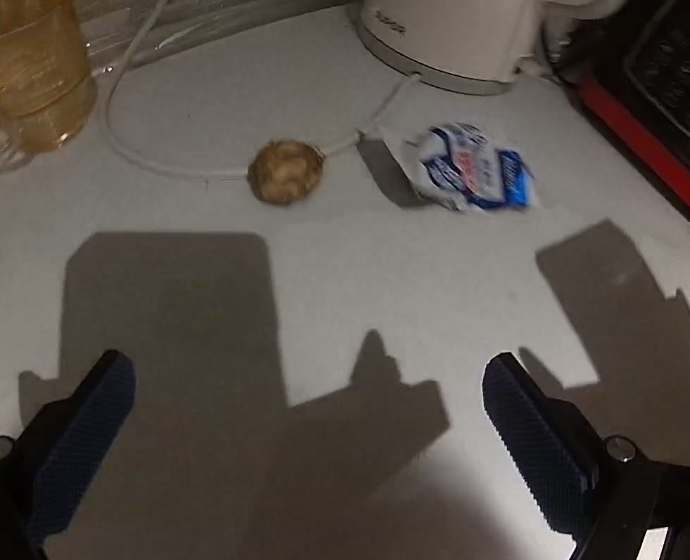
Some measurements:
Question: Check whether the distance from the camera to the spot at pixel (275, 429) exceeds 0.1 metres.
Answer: Yes

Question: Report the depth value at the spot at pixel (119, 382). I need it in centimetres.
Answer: 9.7 centimetres

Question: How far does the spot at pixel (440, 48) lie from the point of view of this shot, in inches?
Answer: 10.9 inches

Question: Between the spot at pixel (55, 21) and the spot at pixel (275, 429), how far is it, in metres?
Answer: 0.234 metres

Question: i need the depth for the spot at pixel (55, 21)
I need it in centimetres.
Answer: 16.1 centimetres

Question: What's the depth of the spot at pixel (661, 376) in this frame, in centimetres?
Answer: 20.7 centimetres

